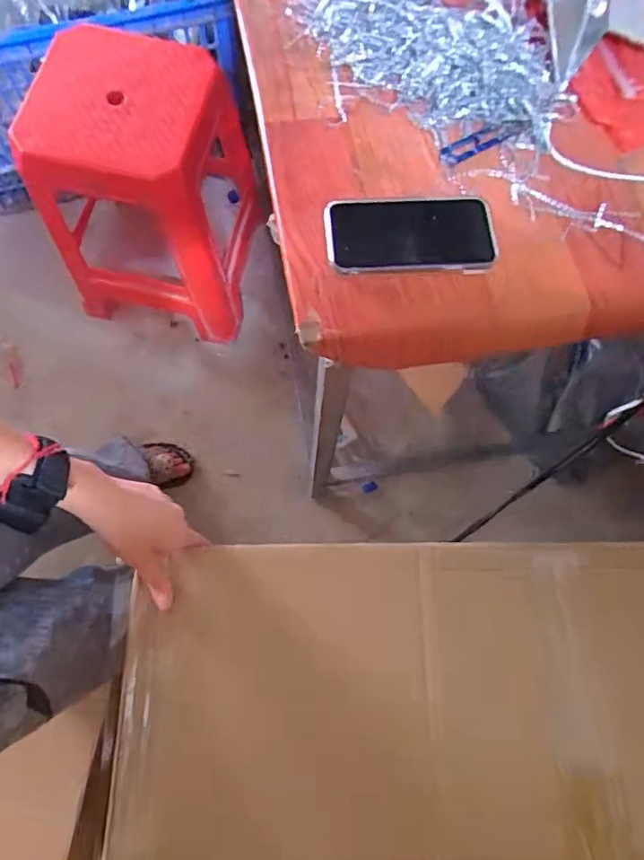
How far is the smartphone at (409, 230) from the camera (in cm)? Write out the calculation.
Edges: (325, 237), (493, 234)
Real size across the view ≈ 15.2 cm
Apparent size = √((493 - 325)² + (237 - 234)²) = 168 px
Focal length ≈ 530 px
Distance = focal length × real size / apparent size = 530 × 15.2 / 168 = 48.0 cm
